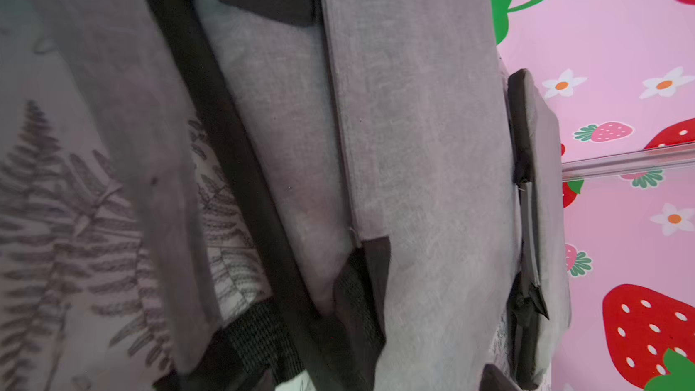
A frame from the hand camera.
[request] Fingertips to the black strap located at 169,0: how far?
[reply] Roughly 12.3 cm.
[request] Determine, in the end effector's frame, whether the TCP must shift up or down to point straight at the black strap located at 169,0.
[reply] Up.
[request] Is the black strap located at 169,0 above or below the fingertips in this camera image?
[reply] Above.
